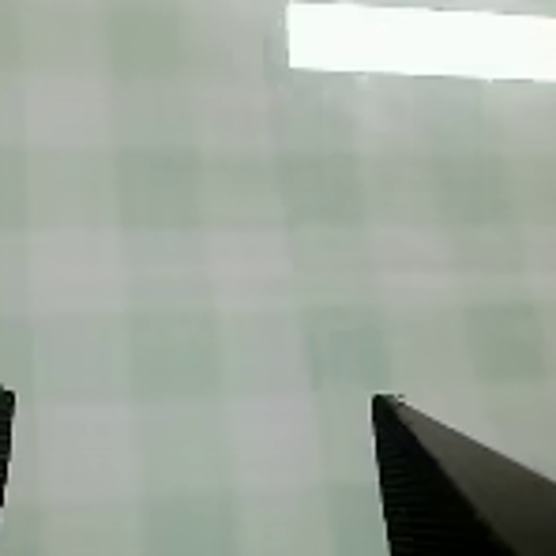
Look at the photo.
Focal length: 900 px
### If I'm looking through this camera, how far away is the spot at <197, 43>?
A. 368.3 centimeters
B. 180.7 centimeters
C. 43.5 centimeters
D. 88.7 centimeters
C.

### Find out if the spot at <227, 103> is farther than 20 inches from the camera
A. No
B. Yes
A.

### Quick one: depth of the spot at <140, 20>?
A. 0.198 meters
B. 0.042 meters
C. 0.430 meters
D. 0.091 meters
C.

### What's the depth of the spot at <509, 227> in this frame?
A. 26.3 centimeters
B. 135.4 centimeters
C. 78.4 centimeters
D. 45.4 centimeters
D.

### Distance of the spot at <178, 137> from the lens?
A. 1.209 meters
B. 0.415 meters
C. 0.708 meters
B.

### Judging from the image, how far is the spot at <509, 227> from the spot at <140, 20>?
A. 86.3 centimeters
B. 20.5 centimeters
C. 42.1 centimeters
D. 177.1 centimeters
B.

